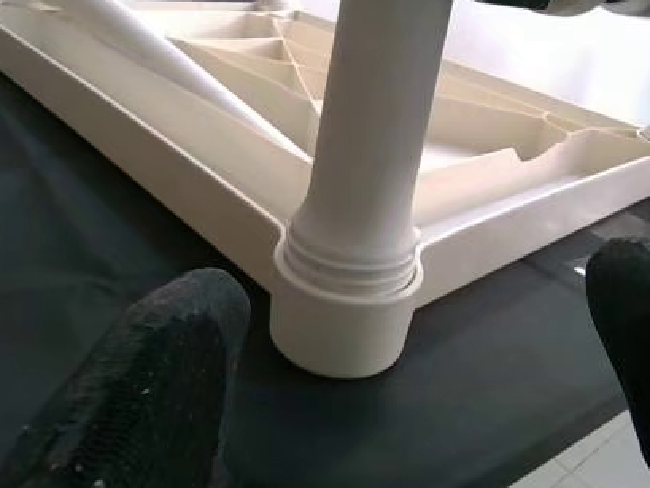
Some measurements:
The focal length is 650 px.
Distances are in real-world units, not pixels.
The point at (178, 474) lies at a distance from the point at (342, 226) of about 14.9 cm.
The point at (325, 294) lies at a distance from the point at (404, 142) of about 5.9 cm.
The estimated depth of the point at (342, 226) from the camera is 21.9 cm.
